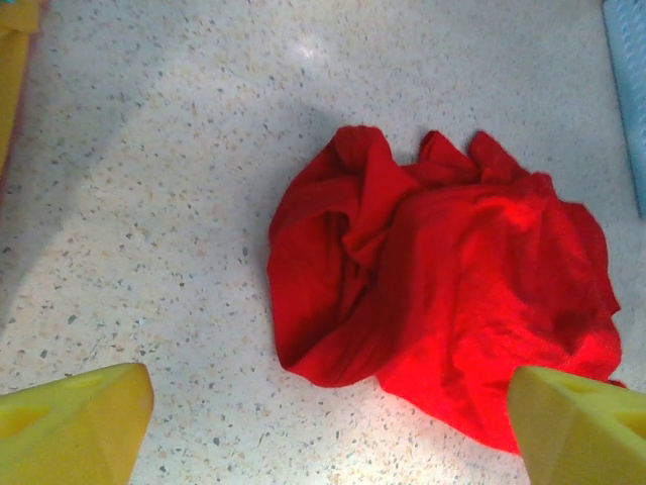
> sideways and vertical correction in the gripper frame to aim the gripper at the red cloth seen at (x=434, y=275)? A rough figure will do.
The gripper should go 0.06 meters right and 0.05 meters down.
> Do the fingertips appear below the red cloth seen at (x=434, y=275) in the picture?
Yes.
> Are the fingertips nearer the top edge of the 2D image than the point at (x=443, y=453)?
Yes.
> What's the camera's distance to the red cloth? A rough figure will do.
That's 0.23 meters.
